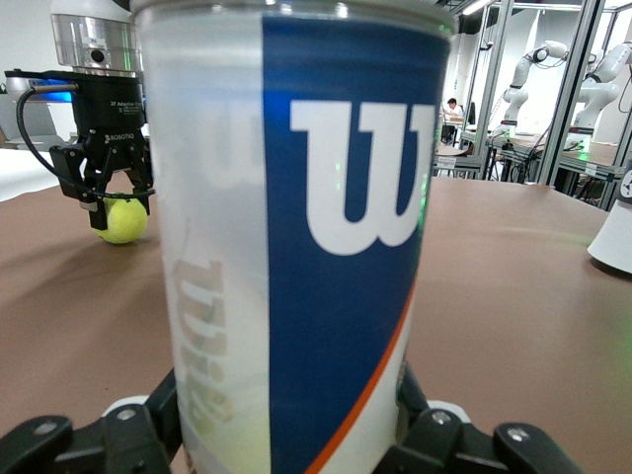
hey which is further back, the spot at <386, 321> or the spot at <63, 88>
Answer:
spot at <63, 88>
Say the depth of the spot at <152, 204>. Report lengths in centimeters. Just the number.
Answer:
67.8
Distance, the spot at <65, 299> to the spot at <92, 432> (centimeters)? Just the number.
Answer:
31.4
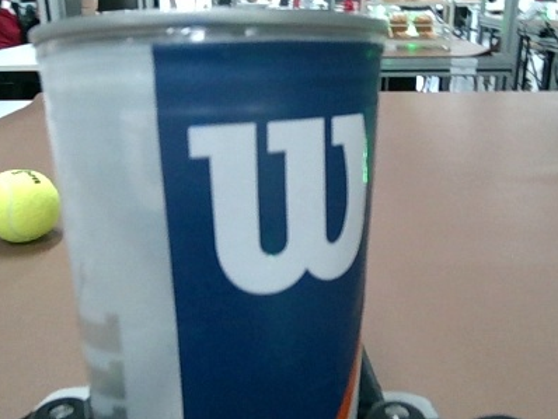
hey which is further back, the spot at <456, 216> or the spot at <522, 330>
Answer:
spot at <456, 216>
Say the depth of the spot at <296, 63>. Report lengths in centimeters. Just the number.
Answer:
7.3
Distance, the spot at <372, 285> to the spot at <456, 216> (centimeters)? Just the number.
Answer:
15.9
